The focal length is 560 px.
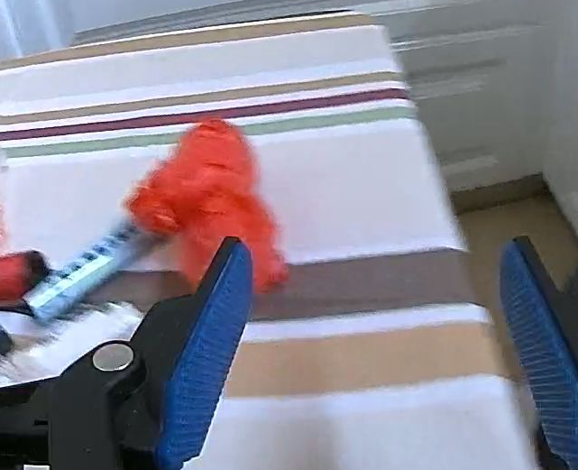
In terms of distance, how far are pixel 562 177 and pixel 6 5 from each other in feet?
3.02

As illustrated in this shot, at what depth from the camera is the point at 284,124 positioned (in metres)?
0.30

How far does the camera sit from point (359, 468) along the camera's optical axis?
0.17 metres

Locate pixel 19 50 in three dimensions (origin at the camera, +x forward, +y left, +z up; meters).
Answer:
(0.731, 0.413, 0.249)

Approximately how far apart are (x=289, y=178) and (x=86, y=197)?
111 millimetres

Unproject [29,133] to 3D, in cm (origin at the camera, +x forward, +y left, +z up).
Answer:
(34.1, 17.6, 5.8)

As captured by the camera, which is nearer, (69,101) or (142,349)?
(142,349)

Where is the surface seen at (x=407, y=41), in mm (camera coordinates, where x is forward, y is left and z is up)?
(756, -169, 277)

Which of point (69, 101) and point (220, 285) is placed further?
point (69, 101)

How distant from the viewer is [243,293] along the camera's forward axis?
119 mm

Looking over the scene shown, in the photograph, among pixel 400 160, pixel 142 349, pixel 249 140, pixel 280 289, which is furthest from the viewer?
pixel 249 140

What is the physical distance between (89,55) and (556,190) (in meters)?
0.79

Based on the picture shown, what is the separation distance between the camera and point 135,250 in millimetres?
245

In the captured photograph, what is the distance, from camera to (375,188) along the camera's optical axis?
0.25 metres

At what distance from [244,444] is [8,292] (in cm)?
12.0

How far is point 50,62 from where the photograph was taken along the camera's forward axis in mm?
416

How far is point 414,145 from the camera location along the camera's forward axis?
0.889ft

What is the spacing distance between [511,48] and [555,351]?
0.80 meters

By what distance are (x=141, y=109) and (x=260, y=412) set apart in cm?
22.3

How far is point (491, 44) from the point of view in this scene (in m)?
0.76

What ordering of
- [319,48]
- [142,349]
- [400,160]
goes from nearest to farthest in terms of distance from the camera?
[142,349] → [400,160] → [319,48]

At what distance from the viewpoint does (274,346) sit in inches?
8.00

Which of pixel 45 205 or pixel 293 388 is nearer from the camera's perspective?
pixel 293 388
